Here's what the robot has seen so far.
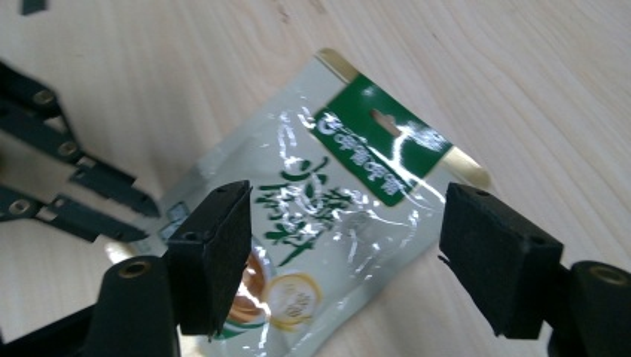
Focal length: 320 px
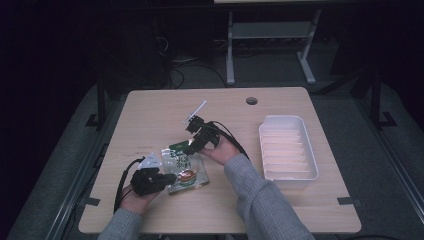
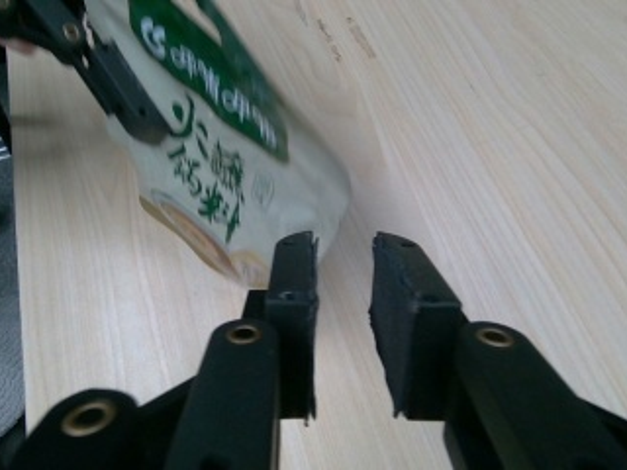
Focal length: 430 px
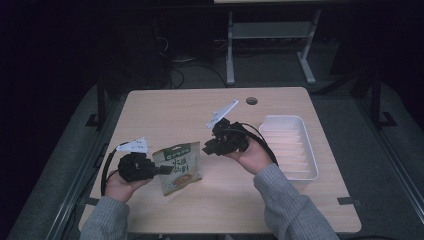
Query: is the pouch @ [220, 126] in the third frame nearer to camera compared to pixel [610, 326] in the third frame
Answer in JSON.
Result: {"result": true}
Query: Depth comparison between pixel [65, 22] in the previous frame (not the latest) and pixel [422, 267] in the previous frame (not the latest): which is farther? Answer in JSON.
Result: {"result": "pixel [65, 22] in the previous frame (not the latest)"}
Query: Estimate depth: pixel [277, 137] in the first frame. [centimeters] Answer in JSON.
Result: {"result_cm": 20.0}
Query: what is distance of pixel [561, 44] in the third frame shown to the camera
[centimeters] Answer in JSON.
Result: {"result_cm": 33.4}
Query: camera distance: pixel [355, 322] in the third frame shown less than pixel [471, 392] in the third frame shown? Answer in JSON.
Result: {"result": false}
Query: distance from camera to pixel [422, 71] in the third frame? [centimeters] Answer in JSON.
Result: {"result_cm": 32.9}
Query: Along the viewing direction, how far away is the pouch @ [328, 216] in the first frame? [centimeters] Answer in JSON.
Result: {"result_cm": 17.8}
